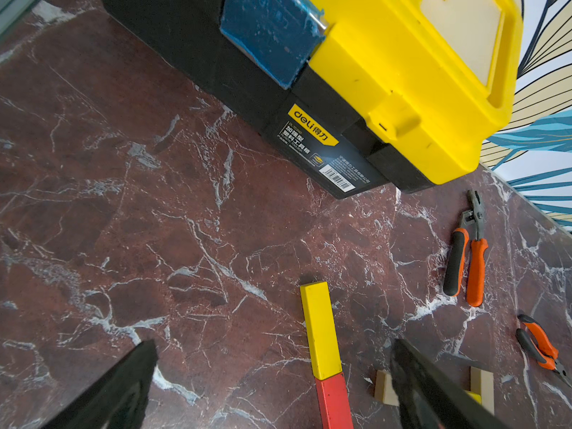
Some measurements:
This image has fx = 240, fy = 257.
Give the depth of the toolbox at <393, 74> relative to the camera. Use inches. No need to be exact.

6 in from the camera.

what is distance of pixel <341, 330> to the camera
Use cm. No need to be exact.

29 cm, roughly.

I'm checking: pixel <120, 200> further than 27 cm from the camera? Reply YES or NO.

NO

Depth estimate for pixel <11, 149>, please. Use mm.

Pixel <11, 149> sits about 186 mm away.

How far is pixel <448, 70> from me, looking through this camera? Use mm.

Maybe 151 mm.

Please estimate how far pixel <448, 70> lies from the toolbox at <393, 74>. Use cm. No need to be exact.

Just about 3 cm.

